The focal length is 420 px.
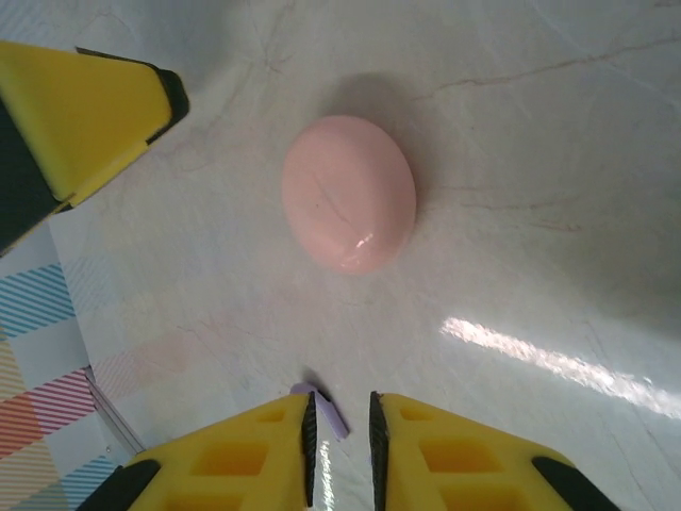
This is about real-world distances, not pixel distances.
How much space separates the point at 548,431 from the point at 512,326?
0.03m

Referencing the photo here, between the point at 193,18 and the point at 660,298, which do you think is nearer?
the point at 660,298

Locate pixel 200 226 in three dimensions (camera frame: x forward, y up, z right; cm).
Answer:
(23.1, 1.7, -7.4)

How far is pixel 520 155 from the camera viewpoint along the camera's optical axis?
10.2 centimetres

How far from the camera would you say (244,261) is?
0.684ft

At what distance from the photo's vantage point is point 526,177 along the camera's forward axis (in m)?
0.10

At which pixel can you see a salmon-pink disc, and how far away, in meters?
[349,192], 0.118 meters

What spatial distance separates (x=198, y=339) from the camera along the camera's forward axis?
281 millimetres

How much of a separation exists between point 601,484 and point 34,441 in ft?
2.48

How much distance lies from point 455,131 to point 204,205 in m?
0.15

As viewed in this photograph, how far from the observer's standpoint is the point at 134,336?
38.8 cm

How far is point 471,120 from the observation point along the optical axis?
10.8 cm

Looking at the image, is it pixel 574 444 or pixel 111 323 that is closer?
pixel 574 444

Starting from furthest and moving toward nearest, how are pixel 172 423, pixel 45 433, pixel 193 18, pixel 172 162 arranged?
1. pixel 45 433
2. pixel 172 423
3. pixel 172 162
4. pixel 193 18

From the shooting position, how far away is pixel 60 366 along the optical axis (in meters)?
0.62

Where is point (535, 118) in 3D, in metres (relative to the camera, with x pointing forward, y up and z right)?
(0.097, 0.032, 0.047)

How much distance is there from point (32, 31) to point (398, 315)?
39.1 centimetres

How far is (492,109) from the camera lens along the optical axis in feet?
0.34
